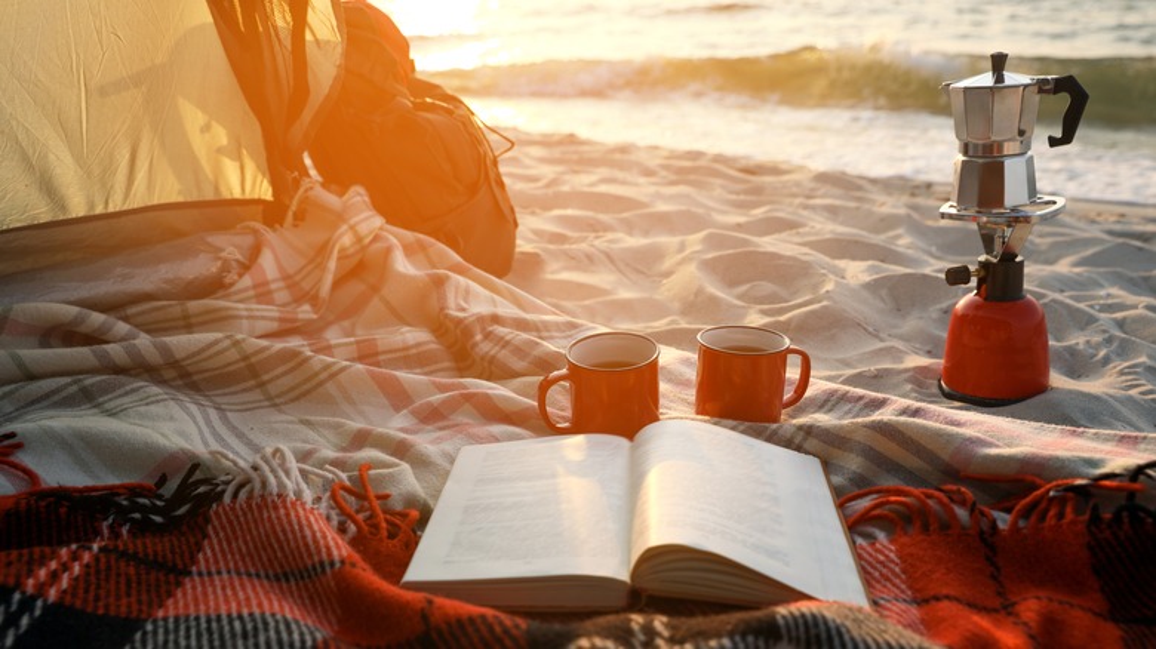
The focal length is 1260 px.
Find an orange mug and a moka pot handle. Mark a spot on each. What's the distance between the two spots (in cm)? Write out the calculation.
Orange mug: at (606, 384), depth: about 106.4 cm
Moka pot handle: at (1072, 105), depth: about 116.8 cm
Gap across the image: about 50.1 cm
Depth gap = 116.8 - 106.4 = 10.4 cm
Total distance = sqrt(gap across the image^2 + depth gap^2) = sqrt(50.1^2 + 10.4^2) = 51.2 cm
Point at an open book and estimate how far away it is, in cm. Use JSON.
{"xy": [638, 522], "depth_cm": 90.0}
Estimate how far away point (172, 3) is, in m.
1.505
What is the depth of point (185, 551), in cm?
93.5
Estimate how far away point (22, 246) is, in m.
1.413
